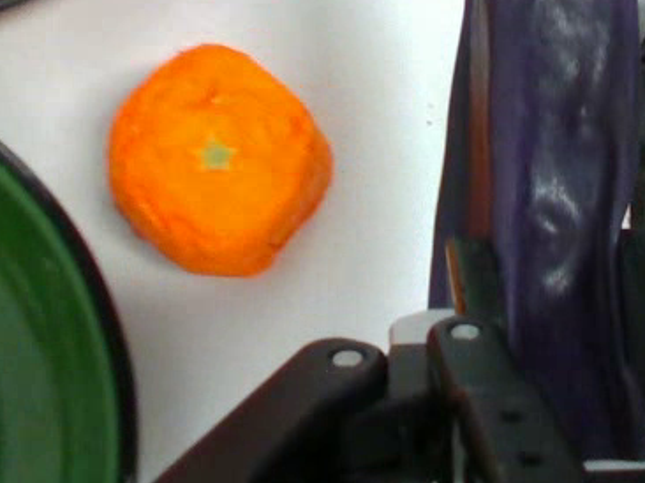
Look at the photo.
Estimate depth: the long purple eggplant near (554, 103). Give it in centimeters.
18.2
